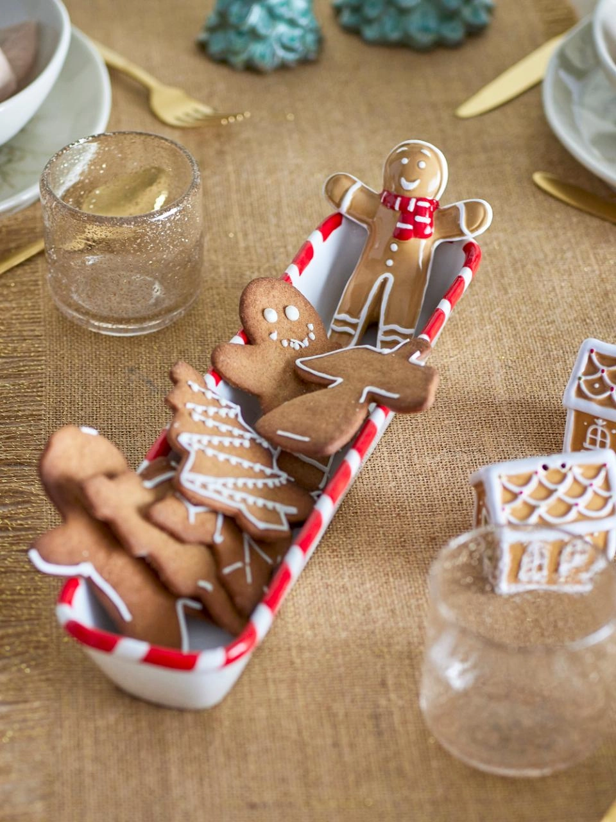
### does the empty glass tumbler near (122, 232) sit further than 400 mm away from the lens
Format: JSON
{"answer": true}

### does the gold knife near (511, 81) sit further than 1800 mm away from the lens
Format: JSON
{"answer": false}

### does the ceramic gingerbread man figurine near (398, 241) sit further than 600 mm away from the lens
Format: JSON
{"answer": true}

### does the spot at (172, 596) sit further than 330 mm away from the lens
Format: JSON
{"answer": true}

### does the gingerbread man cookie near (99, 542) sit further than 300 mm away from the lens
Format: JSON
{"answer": true}

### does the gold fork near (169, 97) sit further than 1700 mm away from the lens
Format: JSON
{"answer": false}

